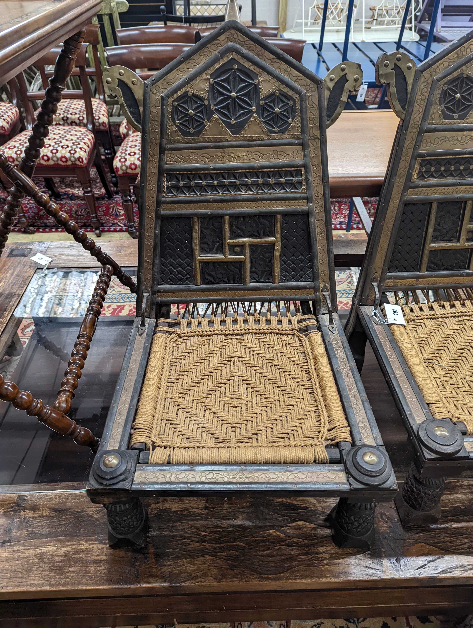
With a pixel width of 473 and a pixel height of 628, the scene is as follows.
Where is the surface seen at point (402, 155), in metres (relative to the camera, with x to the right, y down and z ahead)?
(0.51, -0.49, 1.32)

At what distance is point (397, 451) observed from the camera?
5.01ft

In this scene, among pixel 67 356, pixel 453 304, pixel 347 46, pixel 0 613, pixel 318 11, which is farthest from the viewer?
pixel 318 11

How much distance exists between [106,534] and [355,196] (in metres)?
1.50

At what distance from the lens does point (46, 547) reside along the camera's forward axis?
121 centimetres

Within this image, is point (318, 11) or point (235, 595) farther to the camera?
point (318, 11)

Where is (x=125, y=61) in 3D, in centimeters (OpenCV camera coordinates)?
(-75, -171, 289)

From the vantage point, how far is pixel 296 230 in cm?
144

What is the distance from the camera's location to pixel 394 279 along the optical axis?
1.52 meters

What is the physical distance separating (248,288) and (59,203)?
295 centimetres

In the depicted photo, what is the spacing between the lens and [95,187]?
4070mm

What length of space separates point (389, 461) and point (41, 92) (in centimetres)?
362

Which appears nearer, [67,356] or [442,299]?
[442,299]

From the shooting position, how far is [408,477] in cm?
123

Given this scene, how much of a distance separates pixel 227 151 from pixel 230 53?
0.85 ft

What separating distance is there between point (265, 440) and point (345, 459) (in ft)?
0.68

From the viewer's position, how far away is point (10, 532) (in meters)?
1.24

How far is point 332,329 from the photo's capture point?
1419mm

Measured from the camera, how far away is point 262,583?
3.79 feet

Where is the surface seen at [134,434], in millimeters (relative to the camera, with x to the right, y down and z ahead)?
(-269, 316, 1123)

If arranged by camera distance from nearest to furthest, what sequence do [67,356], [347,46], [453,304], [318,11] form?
[453,304], [67,356], [347,46], [318,11]

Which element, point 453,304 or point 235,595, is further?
point 453,304

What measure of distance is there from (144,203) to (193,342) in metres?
0.48
